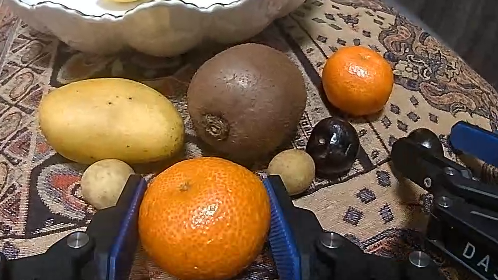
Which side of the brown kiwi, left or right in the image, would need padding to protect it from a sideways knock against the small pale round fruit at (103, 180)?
Left.
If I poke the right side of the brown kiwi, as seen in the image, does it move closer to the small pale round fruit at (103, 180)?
Yes.
